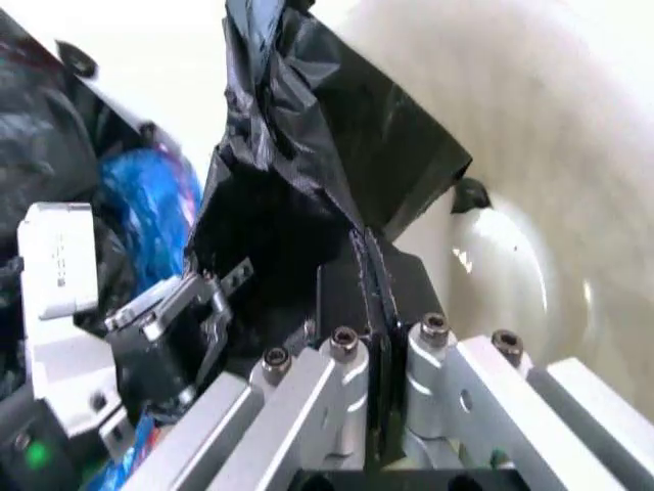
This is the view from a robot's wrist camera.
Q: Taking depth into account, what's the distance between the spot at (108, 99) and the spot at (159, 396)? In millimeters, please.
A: 660 millimeters.
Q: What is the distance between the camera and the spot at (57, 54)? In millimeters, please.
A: 601 millimeters.
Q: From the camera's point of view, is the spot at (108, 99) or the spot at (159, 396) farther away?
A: The spot at (108, 99).
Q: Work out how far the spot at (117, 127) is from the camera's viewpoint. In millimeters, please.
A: 700 millimeters.
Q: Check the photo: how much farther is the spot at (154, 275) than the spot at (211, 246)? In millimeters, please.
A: 394 millimeters.
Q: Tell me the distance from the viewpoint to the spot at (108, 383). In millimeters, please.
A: 170 millimeters.
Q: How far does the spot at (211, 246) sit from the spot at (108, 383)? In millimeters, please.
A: 79 millimeters.
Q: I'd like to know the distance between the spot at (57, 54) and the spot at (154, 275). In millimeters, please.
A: 350 millimeters.
